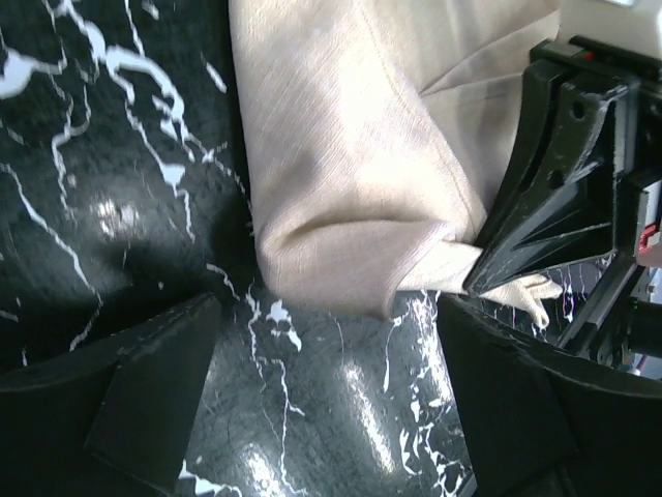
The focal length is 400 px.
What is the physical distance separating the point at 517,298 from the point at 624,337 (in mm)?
306

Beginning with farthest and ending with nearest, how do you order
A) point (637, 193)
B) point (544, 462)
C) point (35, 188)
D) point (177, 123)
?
point (637, 193) > point (177, 123) > point (35, 188) > point (544, 462)

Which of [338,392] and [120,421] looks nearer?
[120,421]

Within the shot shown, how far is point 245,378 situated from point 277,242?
0.059 meters

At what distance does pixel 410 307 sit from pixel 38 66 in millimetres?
192

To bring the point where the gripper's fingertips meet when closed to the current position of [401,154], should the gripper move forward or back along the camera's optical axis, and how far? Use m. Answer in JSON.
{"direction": "forward", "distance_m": 0.028}

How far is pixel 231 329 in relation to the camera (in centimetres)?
15.9

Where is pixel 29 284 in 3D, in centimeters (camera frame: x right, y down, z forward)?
(-8.9, 0.9, 11.7)

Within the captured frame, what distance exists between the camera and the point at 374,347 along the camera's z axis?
214 millimetres

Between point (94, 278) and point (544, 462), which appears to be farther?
point (94, 278)

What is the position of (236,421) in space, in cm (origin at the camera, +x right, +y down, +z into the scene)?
(-3.9, 6.9, 16.4)

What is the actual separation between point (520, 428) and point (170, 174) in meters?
0.129

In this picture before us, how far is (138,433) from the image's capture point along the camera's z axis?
0.090 m

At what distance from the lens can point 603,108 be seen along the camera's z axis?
158mm

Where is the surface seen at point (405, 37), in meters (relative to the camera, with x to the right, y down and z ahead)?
(0.038, -0.112, 0.209)

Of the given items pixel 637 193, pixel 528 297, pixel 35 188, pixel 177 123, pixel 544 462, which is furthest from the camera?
pixel 528 297

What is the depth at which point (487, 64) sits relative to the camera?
10.02 inches

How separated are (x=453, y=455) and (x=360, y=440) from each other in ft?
0.325

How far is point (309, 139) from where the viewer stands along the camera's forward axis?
0.149 meters

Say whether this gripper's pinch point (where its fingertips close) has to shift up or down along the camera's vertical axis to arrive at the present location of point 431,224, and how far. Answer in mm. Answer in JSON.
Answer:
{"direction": "up", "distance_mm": 31}

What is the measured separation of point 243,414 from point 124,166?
0.106m

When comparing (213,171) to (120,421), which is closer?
(120,421)

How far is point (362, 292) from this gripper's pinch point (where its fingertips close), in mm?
15

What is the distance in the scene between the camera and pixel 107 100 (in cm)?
12.6

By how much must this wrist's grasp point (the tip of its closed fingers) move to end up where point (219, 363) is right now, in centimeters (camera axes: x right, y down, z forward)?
(-4.2, 2.4, 0.8)

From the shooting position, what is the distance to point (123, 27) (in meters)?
0.127

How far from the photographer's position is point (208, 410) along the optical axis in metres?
0.156
